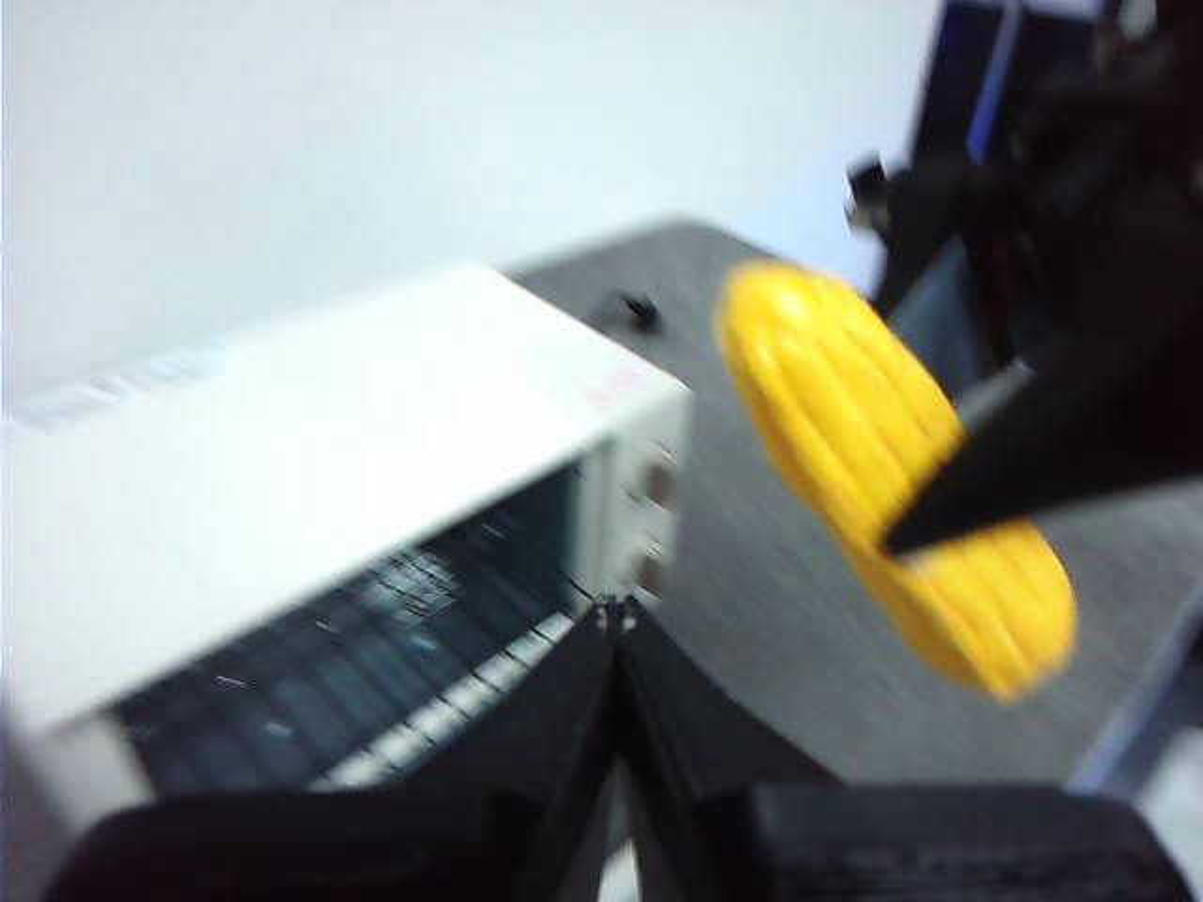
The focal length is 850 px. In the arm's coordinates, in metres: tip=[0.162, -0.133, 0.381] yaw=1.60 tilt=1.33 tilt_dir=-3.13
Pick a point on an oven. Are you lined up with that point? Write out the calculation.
Oven: pixel (320, 451)
Spot straight below the gripper: below the picture
Offset right in the picture ~ -0.139 m
Offset up in the picture ~ 0.271 m
Picture right, in the arm's axes = (cos(yaw), sin(yaw)) = (cos(1.60), sin(1.60)) = (-0.029, 1.000)
Picture up, in the arm's axes = (-sin(yaw), cos(yaw)) = (-1.000, -0.029)
Move = offset right * picture right + offset up * picture up = -0.139 * (-0.029, 1.000) + 0.271 * (-1.000, -0.029) = (-0.267, -0.147) m
Goal = tip + move = (0.162, -0.133) + (-0.267, -0.147) = (-0.105, -0.280) m
Distance to move = sqrt((-0.267)**2 + (-0.147)**2) = 0.305 m
Lined up (within 0.02 m)? 0.305 >= 0.02, so no
